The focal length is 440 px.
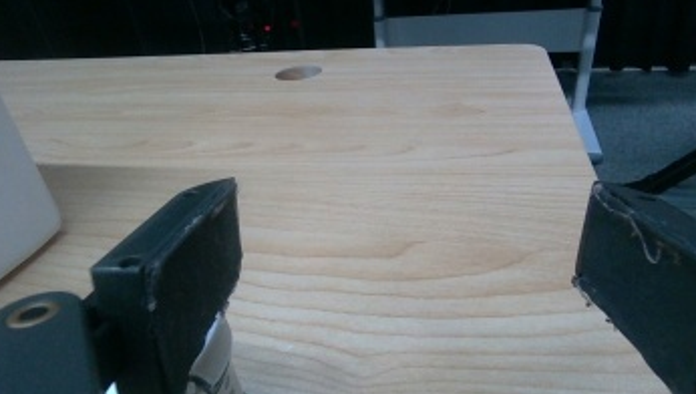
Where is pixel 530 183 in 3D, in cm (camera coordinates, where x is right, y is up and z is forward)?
(10.4, 0.8, 24.5)

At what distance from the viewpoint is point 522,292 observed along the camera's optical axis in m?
0.180

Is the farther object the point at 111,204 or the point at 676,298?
the point at 111,204

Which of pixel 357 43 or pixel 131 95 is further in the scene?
pixel 357 43

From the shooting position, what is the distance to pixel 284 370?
0.530 ft

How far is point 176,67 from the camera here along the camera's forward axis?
20.87 inches

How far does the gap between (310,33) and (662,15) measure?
1.629 meters

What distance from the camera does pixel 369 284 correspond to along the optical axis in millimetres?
193

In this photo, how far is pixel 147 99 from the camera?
43.9cm

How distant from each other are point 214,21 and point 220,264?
1894mm

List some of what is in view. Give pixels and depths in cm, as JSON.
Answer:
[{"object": "bottle", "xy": [216, 390], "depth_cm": 9.6}]

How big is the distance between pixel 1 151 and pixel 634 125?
1.965 m

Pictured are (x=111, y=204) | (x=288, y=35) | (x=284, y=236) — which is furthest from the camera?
(x=288, y=35)

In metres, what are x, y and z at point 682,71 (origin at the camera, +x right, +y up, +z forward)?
(1.624, 0.610, 2.025)

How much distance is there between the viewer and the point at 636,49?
2.020 meters

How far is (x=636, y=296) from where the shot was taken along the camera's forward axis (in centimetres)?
7.5

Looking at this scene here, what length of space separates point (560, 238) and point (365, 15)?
1.939m

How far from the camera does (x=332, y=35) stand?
6.546ft
